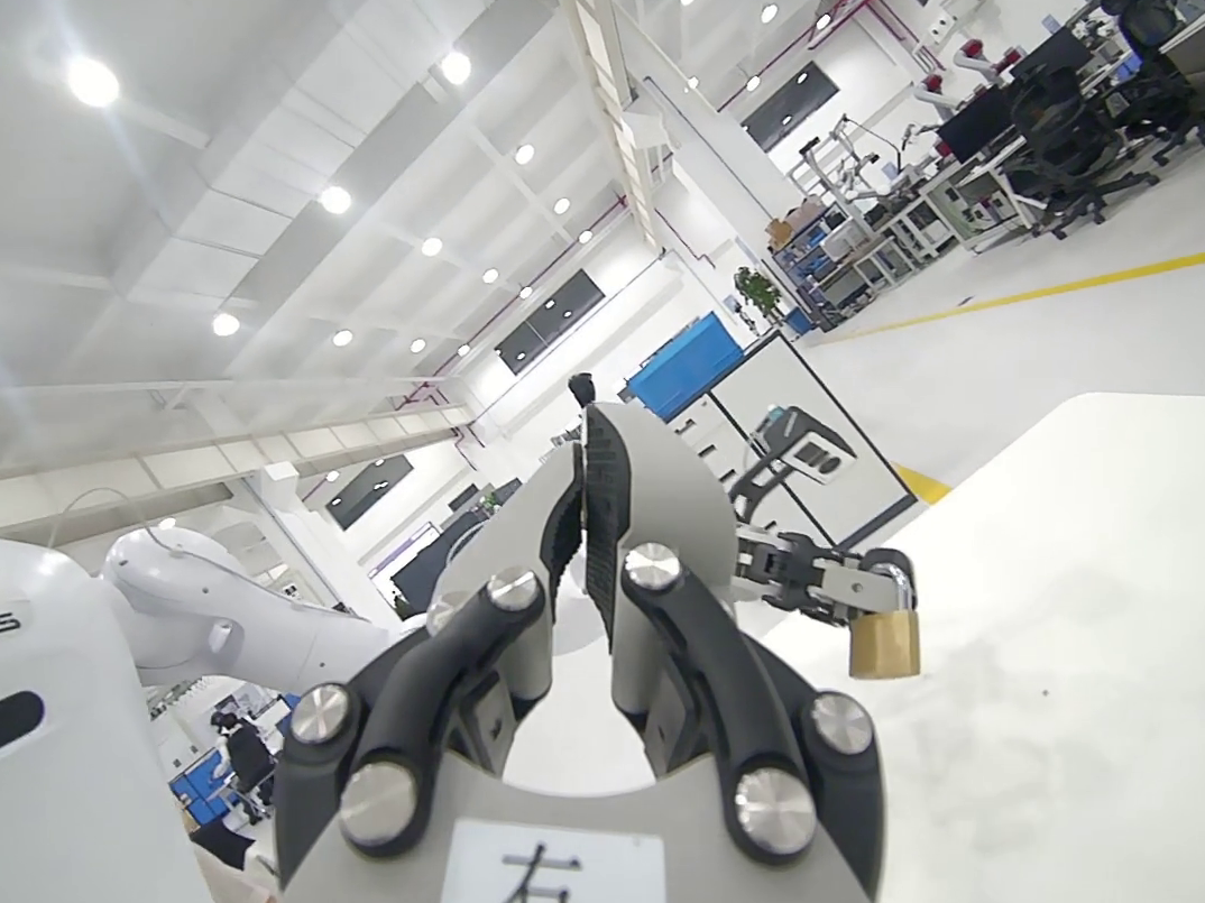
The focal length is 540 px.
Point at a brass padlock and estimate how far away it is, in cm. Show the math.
Location: (883, 638)
Endpoints: (883, 612), (886, 679)
Apparent size = √((886 − 883)² + (679 − 612)²) = 67 px
Physical size ≈ 3.5 cm
Distance from the camera = focal length × physical size ÷ apparent size = 540 × 3.5 ÷ 67 = 28.2 cm
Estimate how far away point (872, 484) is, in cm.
213.0
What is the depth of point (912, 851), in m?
0.315
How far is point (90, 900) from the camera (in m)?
0.264
